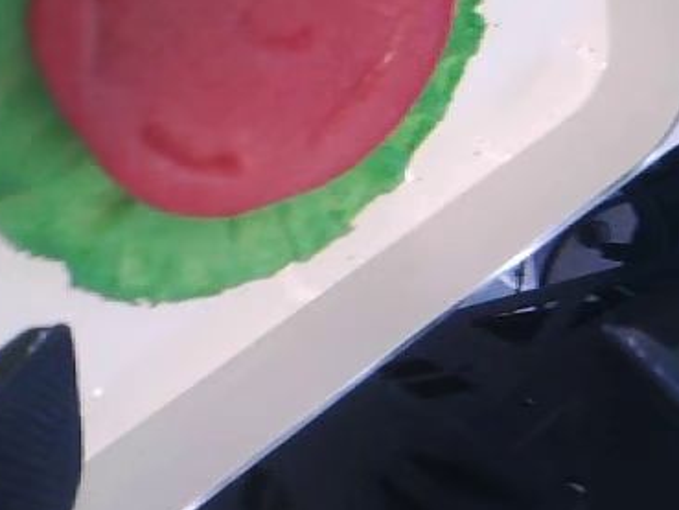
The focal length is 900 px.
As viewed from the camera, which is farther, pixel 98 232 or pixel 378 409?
pixel 378 409

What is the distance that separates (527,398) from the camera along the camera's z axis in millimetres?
483

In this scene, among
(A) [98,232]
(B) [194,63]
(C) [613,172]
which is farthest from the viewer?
(C) [613,172]

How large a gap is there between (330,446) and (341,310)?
25.5 cm

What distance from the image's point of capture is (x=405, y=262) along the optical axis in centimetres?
25.8

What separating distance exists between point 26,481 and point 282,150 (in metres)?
0.082

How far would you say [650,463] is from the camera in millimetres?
102

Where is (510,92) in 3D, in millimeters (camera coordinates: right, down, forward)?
(50, -47, 259)

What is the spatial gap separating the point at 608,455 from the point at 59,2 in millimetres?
103

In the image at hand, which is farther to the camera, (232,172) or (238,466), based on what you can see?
(238,466)

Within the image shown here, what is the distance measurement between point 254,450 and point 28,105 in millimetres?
112

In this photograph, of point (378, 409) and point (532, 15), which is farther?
point (378, 409)

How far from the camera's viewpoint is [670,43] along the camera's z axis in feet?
0.847

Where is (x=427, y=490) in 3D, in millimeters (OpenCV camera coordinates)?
(41, 110, 441)

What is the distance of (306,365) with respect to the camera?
0.245 meters

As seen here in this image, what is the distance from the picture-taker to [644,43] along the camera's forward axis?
26.3 centimetres

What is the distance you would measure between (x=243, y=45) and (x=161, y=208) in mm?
35

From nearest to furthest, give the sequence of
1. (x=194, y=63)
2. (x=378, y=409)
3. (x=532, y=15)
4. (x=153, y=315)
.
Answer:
(x=194, y=63), (x=153, y=315), (x=532, y=15), (x=378, y=409)

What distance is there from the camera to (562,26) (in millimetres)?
257

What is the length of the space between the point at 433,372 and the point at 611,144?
0.281 m

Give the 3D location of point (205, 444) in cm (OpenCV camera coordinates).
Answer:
(-3.4, 4.7, 23.5)

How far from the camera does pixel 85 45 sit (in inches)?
5.61

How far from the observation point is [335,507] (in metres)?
0.454
